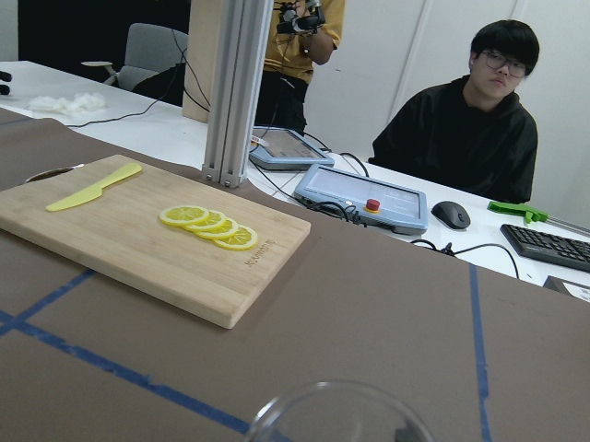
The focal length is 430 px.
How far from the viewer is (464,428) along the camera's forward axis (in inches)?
13.94

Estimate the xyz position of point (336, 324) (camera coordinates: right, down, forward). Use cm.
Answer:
(4.1, 10.8, 43.9)

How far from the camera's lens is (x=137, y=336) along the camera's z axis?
0.369 metres

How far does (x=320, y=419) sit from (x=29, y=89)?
1.357m

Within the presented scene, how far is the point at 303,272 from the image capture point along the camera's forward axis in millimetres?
514

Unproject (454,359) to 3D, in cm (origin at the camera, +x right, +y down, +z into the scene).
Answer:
(15.9, 14.1, 42.9)

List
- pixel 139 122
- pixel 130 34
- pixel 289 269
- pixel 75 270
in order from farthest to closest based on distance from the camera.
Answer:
pixel 130 34 → pixel 139 122 → pixel 289 269 → pixel 75 270

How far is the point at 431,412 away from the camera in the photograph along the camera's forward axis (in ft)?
1.187

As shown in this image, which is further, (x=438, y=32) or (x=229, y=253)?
(x=438, y=32)

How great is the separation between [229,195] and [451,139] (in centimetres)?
109.6

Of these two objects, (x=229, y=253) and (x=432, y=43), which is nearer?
(x=229, y=253)

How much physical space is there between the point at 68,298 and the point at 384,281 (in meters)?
0.350

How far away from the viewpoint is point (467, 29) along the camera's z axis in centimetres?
217.2

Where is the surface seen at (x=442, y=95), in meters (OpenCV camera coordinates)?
(0.511, -0.433, 1.484)

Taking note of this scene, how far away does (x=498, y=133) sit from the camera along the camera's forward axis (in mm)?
1435

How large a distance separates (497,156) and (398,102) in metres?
1.046

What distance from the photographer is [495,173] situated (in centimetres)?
147.0

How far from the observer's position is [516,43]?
128.5 centimetres

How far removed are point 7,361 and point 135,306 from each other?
10.9cm

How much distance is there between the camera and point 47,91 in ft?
4.262

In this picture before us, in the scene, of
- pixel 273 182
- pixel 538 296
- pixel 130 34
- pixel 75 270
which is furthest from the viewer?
pixel 130 34

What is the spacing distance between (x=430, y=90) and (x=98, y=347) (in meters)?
1.445

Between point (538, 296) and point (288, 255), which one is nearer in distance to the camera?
point (288, 255)
